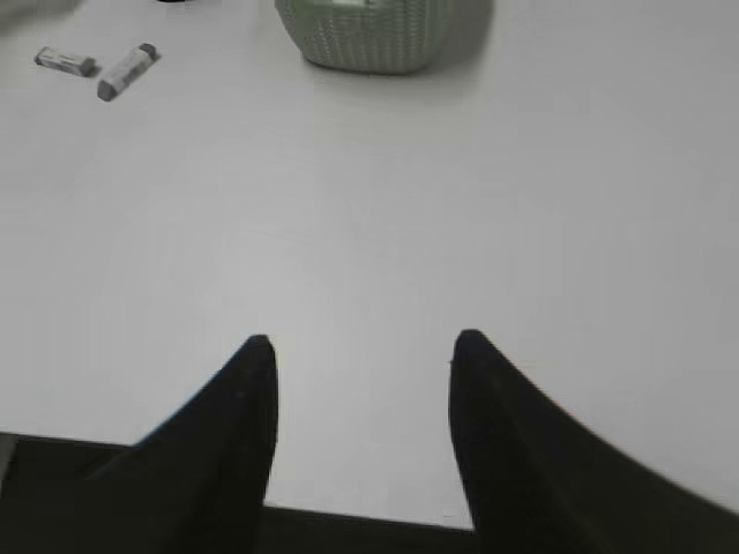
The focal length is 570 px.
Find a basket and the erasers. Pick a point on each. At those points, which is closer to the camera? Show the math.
Basket: at (367, 35), depth ≈ 43.1 cm
Erasers: at (66, 61), depth ≈ 50.2 cm
Compare the depths: 43.1 < 50.2
Answer: basket
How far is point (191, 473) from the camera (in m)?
0.07
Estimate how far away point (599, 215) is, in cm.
39.2
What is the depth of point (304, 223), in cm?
40.9
